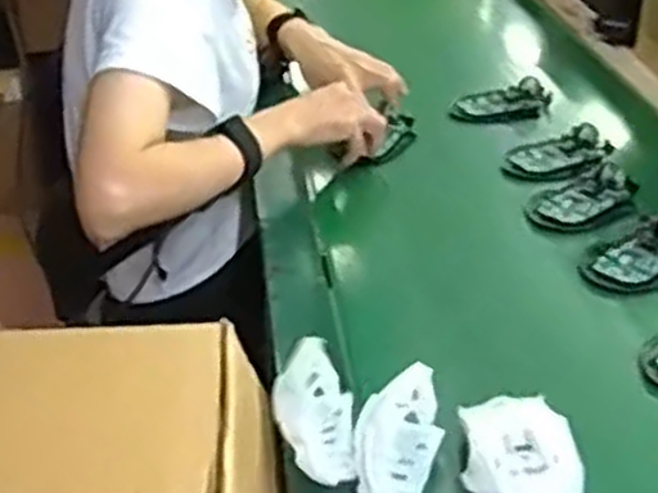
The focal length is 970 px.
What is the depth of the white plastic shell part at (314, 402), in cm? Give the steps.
Edges: (312, 336), (320, 485)
Real size ≈ 9.8 cm
Apparent size = √((320 - 312)² + (485 - 336)²) = 149 px
Distance = focal length · real size / apparent size = 970 · 9.8 / 149 = 63.8 cm
